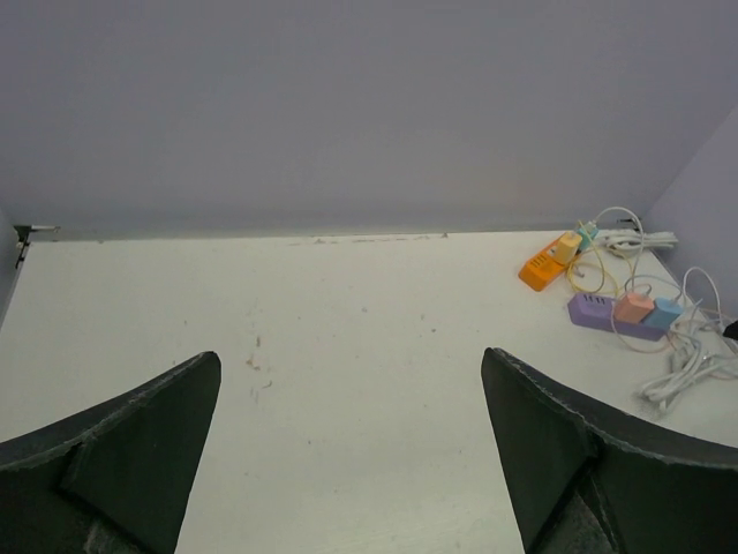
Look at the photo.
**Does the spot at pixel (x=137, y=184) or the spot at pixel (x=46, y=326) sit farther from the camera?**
the spot at pixel (x=137, y=184)

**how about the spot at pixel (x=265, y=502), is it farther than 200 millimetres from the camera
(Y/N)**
Y

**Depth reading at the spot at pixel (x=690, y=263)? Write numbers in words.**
nine hundred three millimetres

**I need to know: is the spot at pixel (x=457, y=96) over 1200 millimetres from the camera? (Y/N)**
N

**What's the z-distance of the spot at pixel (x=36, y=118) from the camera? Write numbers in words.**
five hundred fifty-eight millimetres

